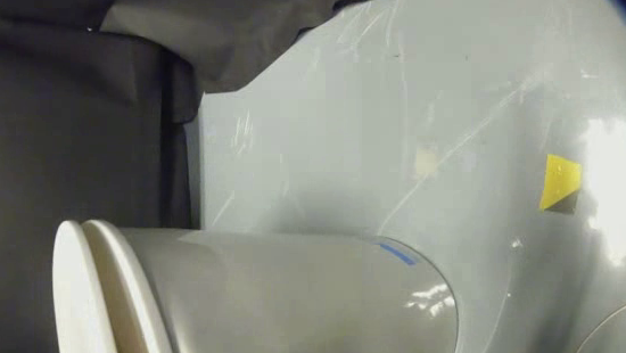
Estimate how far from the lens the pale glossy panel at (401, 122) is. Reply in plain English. Estimated at 18.2 inches.
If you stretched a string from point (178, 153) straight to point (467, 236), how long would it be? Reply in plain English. 26.4 inches or so.
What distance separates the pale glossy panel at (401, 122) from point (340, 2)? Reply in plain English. 9.9 inches or so.
